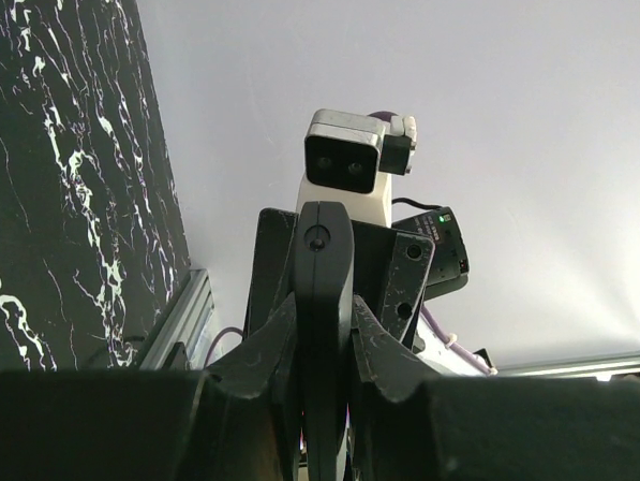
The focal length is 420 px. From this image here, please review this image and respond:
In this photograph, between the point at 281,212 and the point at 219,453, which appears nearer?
the point at 219,453

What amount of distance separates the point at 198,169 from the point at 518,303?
0.651 meters

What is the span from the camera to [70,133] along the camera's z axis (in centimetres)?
36.6

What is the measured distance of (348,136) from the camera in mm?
223

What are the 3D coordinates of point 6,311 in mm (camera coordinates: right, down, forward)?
(-202, 46, 271)

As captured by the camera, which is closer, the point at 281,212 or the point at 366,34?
the point at 281,212

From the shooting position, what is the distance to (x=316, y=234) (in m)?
0.096

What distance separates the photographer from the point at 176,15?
2.014 ft

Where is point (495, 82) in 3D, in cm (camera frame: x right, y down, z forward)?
(28.5, -25.6, 67.1)

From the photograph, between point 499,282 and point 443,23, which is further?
point 499,282

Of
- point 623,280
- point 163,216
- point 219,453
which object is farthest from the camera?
point 623,280

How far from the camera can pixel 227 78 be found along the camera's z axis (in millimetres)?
649

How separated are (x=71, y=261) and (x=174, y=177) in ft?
1.178

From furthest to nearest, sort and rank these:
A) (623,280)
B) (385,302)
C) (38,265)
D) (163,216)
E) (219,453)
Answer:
(623,280) → (163,216) → (38,265) → (385,302) → (219,453)

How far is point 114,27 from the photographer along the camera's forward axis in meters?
0.475

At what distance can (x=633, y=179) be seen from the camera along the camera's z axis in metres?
0.732

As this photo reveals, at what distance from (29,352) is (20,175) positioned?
12.3 centimetres

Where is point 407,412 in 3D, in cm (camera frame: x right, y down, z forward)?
(0.9, 1.8, 4.3)

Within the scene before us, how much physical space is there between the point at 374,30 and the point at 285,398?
66.7 cm

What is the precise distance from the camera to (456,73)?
665mm

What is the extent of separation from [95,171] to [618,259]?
0.889m

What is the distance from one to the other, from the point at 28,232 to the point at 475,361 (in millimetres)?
445

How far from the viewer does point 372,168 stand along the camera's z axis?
23.3 centimetres
